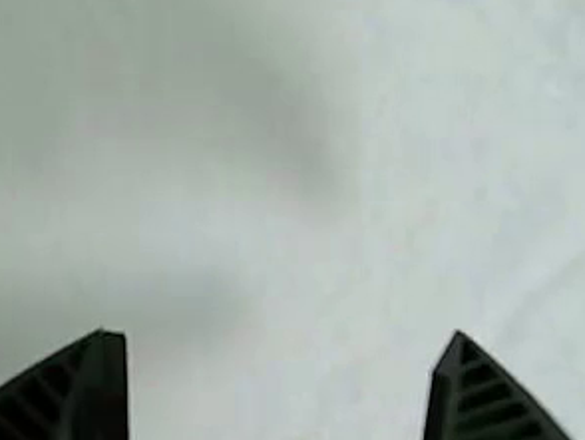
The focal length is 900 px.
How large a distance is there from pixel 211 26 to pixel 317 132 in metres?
0.025

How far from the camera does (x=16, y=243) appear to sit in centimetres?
15.5

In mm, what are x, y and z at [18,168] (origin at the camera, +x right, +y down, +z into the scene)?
(-48, -9, 153)

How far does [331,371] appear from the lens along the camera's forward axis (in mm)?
162

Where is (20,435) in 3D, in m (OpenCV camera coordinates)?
(-0.033, 0.026, 0.105)

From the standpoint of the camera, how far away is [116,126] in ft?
0.505

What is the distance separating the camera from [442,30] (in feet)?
0.513

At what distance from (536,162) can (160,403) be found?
0.078 m

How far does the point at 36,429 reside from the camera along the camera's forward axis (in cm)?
11.0

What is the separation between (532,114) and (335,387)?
0.189ft

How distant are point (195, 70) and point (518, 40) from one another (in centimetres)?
5.4

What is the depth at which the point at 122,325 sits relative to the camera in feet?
0.519

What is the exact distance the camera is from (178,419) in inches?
6.35

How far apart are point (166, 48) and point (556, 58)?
65 mm

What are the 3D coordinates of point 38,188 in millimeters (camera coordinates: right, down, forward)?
(-44, -6, 154)

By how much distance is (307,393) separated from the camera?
0.533ft

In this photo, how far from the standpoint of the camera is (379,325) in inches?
6.37
